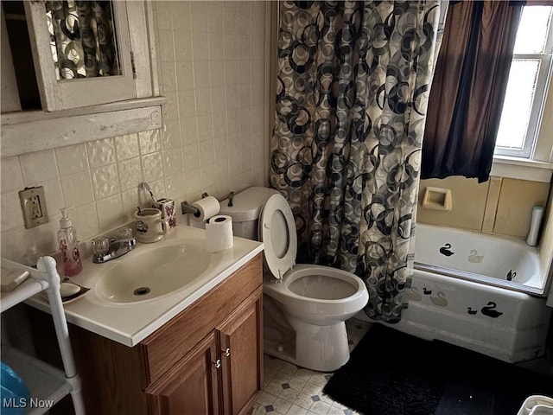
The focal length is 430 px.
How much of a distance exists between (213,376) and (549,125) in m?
2.33

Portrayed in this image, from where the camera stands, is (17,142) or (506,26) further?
(506,26)

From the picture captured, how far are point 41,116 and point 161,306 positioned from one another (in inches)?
25.5

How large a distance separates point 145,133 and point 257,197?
28.3 inches

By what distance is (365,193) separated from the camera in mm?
2297

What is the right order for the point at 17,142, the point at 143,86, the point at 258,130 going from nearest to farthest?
the point at 17,142 < the point at 143,86 < the point at 258,130

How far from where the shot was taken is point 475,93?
8.48 ft

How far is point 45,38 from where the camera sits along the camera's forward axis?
1186mm

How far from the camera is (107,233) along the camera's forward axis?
62.0 inches

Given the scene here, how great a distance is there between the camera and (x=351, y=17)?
2.10 m

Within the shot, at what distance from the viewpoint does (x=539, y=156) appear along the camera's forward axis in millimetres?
2576

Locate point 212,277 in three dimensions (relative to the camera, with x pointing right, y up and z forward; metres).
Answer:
(-0.21, -0.23, 1.41)

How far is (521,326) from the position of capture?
2170 millimetres

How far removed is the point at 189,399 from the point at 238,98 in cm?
139

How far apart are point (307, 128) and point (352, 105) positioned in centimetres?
29

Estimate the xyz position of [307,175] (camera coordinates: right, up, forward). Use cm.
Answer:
(17, 18, 247)

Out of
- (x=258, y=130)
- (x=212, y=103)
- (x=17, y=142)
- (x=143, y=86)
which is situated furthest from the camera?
(x=258, y=130)

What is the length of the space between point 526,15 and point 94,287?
265cm

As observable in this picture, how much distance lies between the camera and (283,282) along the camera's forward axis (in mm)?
2186

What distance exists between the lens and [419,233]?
2.98 meters

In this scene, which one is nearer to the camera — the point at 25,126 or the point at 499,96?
the point at 25,126

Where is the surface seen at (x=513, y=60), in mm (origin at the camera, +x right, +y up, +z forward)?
(1401, 865, 2564)
